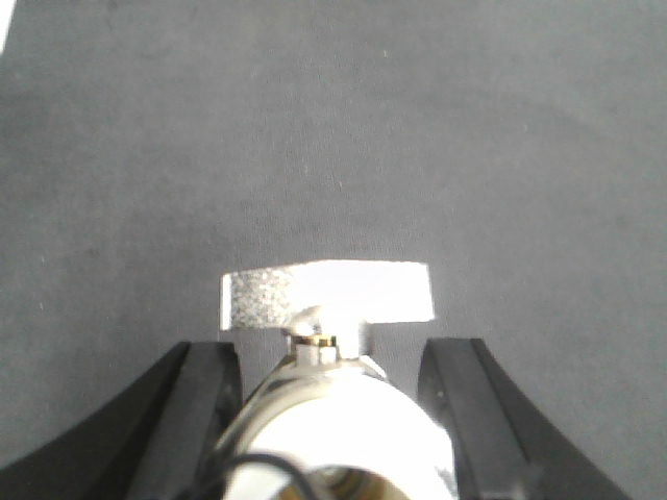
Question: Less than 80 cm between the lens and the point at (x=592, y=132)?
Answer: yes

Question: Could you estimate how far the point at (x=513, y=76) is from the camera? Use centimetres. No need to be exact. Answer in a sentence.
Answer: The point at (x=513, y=76) appears at a camera distance of 58 cm.

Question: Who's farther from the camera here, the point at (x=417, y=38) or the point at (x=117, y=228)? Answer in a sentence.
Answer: Seen from the camera, of the point at (x=417, y=38) and the point at (x=117, y=228) the further one is the point at (x=417, y=38).

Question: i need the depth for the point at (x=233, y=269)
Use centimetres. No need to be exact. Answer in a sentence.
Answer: Looking through the camera, the point at (x=233, y=269) is about 47 cm away.

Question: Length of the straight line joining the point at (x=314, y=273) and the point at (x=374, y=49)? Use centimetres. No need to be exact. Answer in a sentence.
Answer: The distance of the point at (x=314, y=273) from the point at (x=374, y=49) is about 53 cm.

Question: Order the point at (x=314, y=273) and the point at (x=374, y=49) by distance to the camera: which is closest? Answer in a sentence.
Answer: Of the point at (x=314, y=273) and the point at (x=374, y=49), the one in front from the camera's view is the point at (x=314, y=273).

